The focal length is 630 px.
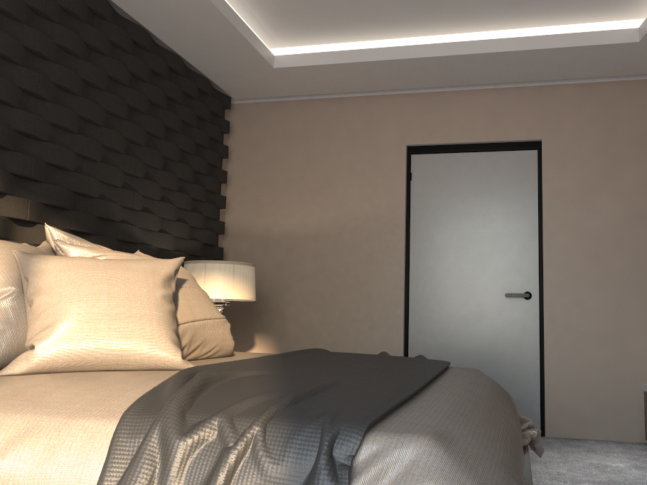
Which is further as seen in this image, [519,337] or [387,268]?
[387,268]

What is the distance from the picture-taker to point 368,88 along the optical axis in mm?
4706

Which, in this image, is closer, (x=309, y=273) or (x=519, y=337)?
(x=519, y=337)

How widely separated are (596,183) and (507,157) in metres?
0.66

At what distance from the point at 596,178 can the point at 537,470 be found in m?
2.11

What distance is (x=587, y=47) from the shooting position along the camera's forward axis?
3788 millimetres

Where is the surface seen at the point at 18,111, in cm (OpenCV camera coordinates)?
(-137, -59, 296)

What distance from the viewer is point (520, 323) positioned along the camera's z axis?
4.35m

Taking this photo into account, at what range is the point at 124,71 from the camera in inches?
146

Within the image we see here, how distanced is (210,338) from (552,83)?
329 cm

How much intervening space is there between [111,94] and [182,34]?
0.67 m

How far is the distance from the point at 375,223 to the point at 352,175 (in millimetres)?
426

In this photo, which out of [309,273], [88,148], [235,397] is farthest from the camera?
[309,273]

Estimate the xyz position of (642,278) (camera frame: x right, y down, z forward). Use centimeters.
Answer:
(217, 25, 409)

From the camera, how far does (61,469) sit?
1.38 m

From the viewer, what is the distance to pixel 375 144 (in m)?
4.79

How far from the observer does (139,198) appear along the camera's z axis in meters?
3.86

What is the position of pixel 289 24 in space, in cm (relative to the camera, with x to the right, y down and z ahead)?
(-22, -143, 413)

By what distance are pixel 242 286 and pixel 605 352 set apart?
2.47 m

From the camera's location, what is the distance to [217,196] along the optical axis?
4.84 metres

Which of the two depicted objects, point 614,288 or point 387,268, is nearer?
point 614,288

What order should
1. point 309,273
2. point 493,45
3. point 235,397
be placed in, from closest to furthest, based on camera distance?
point 235,397 < point 493,45 < point 309,273

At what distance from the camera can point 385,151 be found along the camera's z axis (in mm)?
4758
